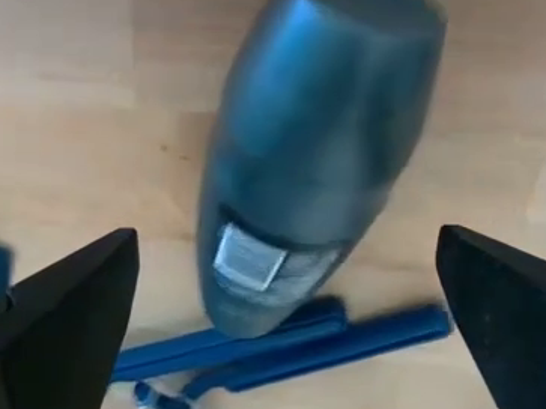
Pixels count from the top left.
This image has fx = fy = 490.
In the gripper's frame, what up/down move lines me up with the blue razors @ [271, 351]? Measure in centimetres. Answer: It's 6.5 centimetres down in the gripper's frame.
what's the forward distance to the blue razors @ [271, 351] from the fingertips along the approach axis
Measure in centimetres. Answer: 4.5 centimetres along the approach axis.
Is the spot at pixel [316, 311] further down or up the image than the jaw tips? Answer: In the image, the spot at pixel [316, 311] appears further down.
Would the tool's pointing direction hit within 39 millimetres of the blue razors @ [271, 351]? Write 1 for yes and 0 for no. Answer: 0
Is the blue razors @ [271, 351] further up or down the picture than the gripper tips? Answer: In the picture, the blue razors @ [271, 351] appears further down.
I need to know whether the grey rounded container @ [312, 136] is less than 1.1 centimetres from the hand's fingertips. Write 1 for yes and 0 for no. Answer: 0
